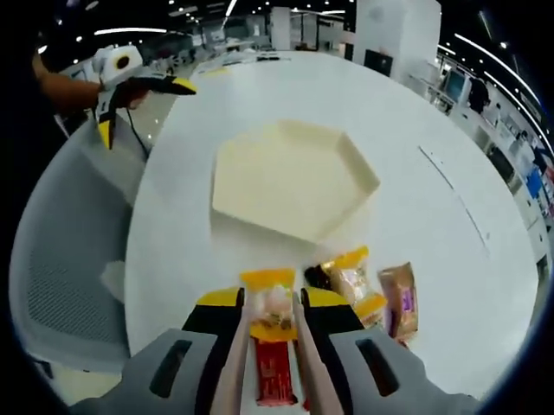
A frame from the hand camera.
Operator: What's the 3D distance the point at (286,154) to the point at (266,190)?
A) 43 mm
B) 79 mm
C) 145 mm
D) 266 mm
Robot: B
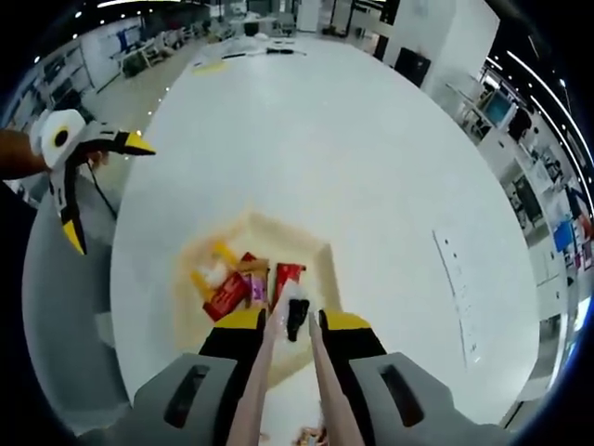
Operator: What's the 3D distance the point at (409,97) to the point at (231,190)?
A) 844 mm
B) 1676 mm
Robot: A
